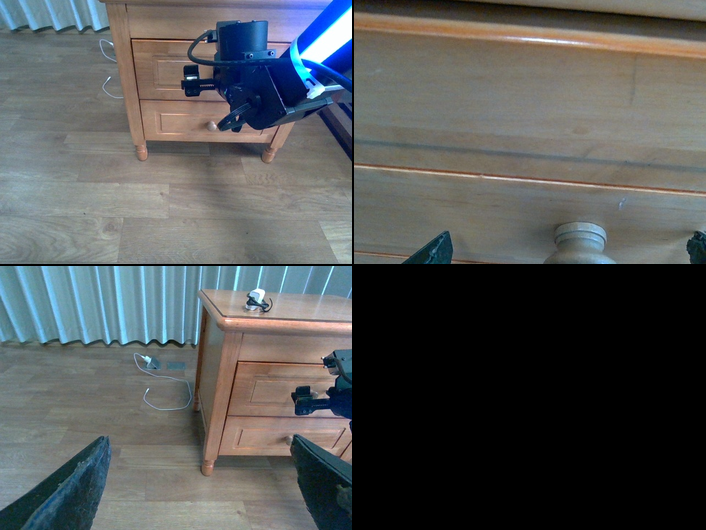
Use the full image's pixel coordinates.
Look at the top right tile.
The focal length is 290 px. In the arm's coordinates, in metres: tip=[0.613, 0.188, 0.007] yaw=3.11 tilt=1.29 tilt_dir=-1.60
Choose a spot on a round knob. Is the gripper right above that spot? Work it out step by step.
Round knob: pixel (580, 258)
Spot straight below the gripper: (565, 237)
Offset right in the image ≈ 0.003 m
Offset up in the image ≈ -0.012 m
Image right, in the arm's axes = (cos(yaw), sin(yaw)) = (cos(3.11), sin(3.11)) = (-1.000, 0.032)
Image up, in the arm's axes = (-sin(yaw), cos(yaw)) = (-0.032, -1.000)
Move = offset right × image right + offset up × image up = 0.003 × (-1.000, 0.032) + (-0.012) × (-0.032, -1.000) = (-0.003, 0.012) m
New position = tip + move = (0.613, 0.188) + (-0.003, 0.012) = (0.610, 0.200) m
Length of the move = √((-0.003)² + 0.012²) = 0.012 m
Lined up (within 0.02 m)? 0.012 < 0.02, so yes
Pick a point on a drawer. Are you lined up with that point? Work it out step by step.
Drawer: pixel (491, 198)
Spot straight below the gripper: (565, 237)
Offset right in the image ≈ -0.024 m
Offset up in the image ≈ 0.001 m
Image right, in the arm's axes = (cos(yaw), sin(yaw)) = (cos(3.11), sin(3.11)) = (-1.000, 0.032)
Image up, in the arm's axes = (-sin(yaw), cos(yaw)) = (-0.032, -1.000)
Move = offset right × image right + offset up × image up = -0.024 × (-1.000, 0.032) + 0.001 × (-0.032, -1.000) = (0.024, -0.002) m
New position = tip + move = (0.613, 0.188) + (0.024, -0.002) = (0.637, 0.186) m
Length of the move = √(0.024² + (-0.002)²) = 0.024 m
Lined up (within 0.02 m)? 0.024 ≥ 0.02, so no
